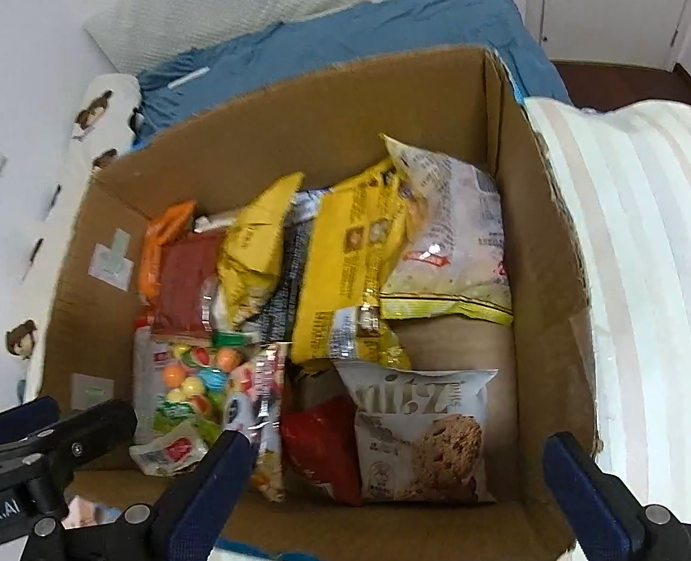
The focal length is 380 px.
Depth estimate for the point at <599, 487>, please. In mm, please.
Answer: 65 mm
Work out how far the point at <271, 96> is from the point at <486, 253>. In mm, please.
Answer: 161 mm
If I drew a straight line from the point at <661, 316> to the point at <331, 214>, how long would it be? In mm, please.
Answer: 219 mm
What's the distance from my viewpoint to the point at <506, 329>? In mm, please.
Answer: 209 mm
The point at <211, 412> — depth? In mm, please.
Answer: 232 mm
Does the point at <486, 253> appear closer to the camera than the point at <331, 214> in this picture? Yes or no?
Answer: yes
